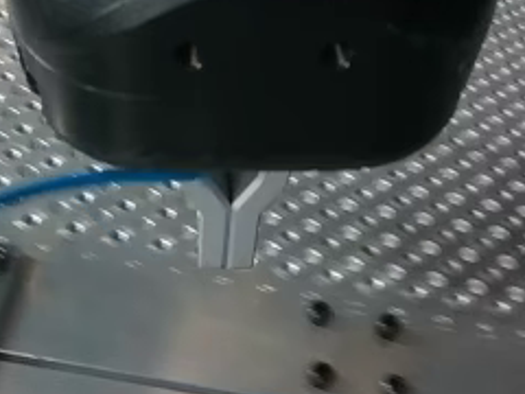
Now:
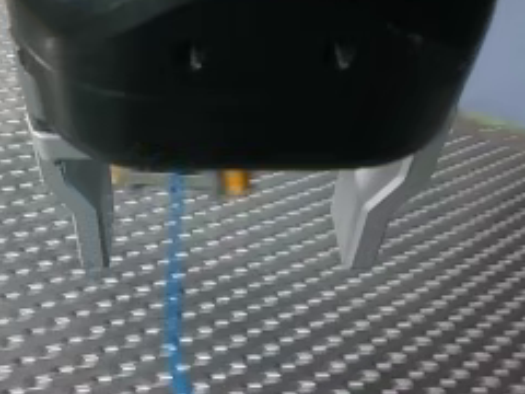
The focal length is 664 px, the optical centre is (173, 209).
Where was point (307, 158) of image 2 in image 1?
on the gripper
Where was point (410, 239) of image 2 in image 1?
out of view
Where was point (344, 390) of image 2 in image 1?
out of view
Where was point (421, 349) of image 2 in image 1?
out of view
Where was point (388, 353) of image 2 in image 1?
out of view
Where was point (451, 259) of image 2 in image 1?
out of view
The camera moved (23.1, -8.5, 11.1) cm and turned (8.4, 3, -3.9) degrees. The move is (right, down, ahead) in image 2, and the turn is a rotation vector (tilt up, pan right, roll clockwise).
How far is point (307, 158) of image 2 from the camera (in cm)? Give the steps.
Match in image 1: it moves with the camera, so can't triangulate
Depth ≈ 9.4 cm
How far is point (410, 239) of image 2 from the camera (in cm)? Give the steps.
Match in image 1: out of view, so can't triangulate
Depth ≈ 51.5 cm
